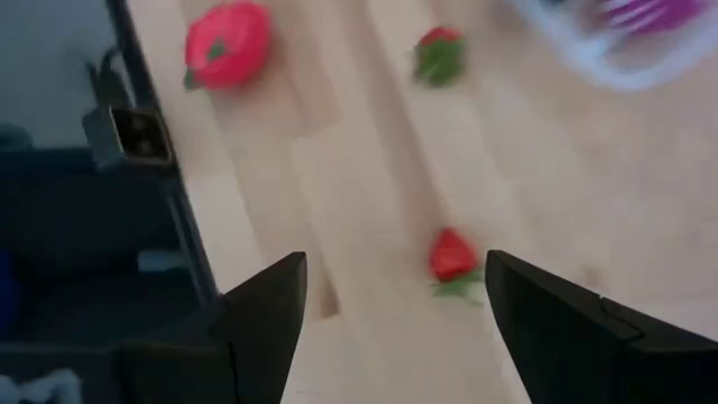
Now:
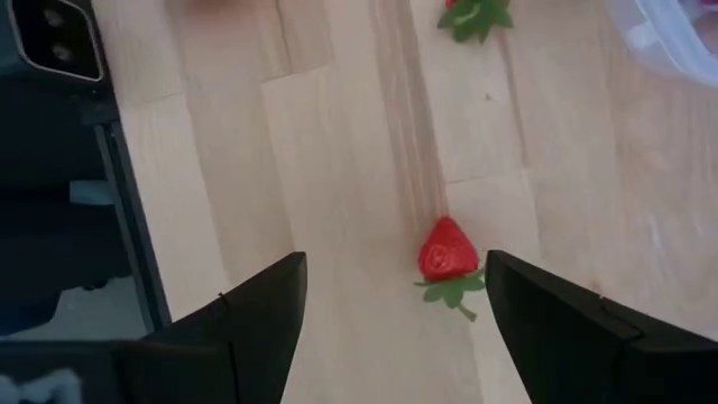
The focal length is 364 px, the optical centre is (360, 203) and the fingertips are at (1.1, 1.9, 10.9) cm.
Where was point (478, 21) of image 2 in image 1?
[445, 70]
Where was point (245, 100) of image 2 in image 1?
[276, 160]
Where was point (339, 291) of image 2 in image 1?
[367, 299]
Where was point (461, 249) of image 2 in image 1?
[462, 250]
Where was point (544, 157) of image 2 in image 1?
[516, 167]
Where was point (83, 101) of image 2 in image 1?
[160, 179]
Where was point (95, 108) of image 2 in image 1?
[168, 183]
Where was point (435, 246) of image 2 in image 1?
[441, 250]
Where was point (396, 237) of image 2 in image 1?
[408, 248]
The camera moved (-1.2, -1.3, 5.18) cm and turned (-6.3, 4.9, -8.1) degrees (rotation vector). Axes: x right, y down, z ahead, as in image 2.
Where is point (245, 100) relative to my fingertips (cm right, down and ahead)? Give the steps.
In image 1: (276, 160)
Lens distortion: small
With the camera's turn undone = (276, 160) rotated by (6.3, -4.9, 8.1) degrees = (251, 103)
Parallax in x = 251 − 245 = 6 px, too small to triangulate
Depth ≈ 21.2 cm
Right of the camera = (x − centre x) × depth ÷ focal length = (245 − 360) × 21.2 ÷ 364 = -6.7 cm
Down from the camera = (y − centre y) × depth ÷ focal length = (100 − 203) × 21.2 ÷ 364 = -6.0 cm
Offset = (right, down, depth) − fingertips = (-6.7, -6.0, 21.2) − (1.1, 1.9, 10.9) = (-7.8, -7.9, 10.3) cm
Would closing now pinch that exact spot? no
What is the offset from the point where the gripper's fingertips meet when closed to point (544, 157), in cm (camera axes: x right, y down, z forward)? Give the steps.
In image 1: (516, 167)
Lens distortion: small
With the camera's turn undone = (516, 167) rotated by (6.3, -4.9, 8.1) degrees = (488, 148)
Parallax in x = 488 − 544 = -56 px
Pixels from centre = 488 − 360 = 128 px
Depth = (focal length × move right − pixels from centre × move ahead) ÷ parallax = (364 × (-1.2) − 128 × 5.18) ÷ (-56) = (-436.8 − 663.04) ÷ (-56) = -1099.84 ÷ (-56) = 19.6 cm
Right of the camera = (x − centre x) × depth ÷ focal length = (544 − 360) × 19.6 ÷ 364 = 9.9 cm
Down from the camera = (y − centre y) × depth ÷ focal length = (157 − 203) × 19.6 ÷ 364 = -2.5 cm
Offset = (right, down, depth) − fingertips = (9.9, -2.5, 19.6) − (1.1, 1.9, 10.9) = (8.8, -4.4, 8.7) cm
Would closing now pinch that exact spot? no
